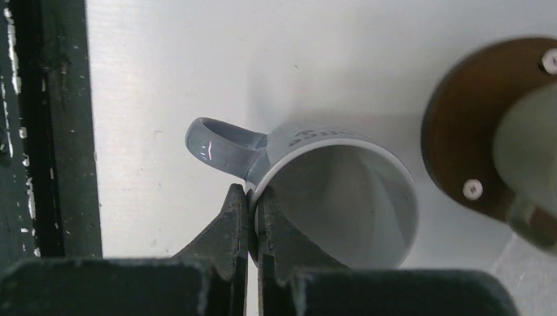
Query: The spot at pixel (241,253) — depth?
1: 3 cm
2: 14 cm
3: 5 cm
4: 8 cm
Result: 4: 8 cm
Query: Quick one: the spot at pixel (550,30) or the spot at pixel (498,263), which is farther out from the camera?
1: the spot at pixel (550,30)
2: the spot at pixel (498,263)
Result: 2: the spot at pixel (498,263)
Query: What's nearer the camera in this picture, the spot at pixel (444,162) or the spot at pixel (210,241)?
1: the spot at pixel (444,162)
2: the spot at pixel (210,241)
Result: 2: the spot at pixel (210,241)
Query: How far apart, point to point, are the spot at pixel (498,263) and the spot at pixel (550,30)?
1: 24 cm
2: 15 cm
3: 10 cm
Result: 2: 15 cm
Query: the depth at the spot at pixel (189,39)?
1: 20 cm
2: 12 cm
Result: 1: 20 cm
